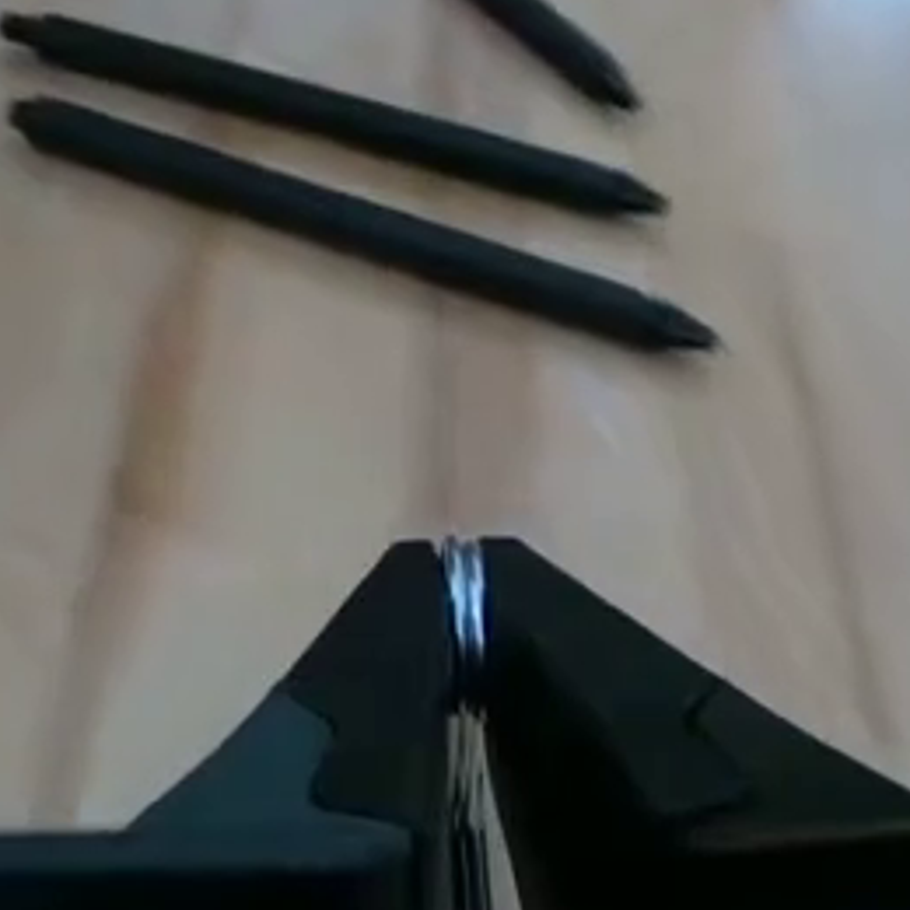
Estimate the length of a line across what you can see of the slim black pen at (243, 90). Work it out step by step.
True size ≈ 14.2 cm
Opposite edges: (0, 23), (664, 208)
Apparent size = √((664 - 0)² + (208 - 23)²) = 689 px
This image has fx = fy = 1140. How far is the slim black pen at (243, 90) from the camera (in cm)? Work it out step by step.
Distance = focal length · true size / apparent size = 1140 · 14.2 / 689 = 23.5 cm
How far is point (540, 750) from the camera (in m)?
0.079
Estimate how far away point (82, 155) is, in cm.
21.7
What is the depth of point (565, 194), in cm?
22.6
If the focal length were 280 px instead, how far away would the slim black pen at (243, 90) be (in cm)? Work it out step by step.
Distance = focal length · true size / apparent size = 280 · 14.2 / 689 = 5.8 cm
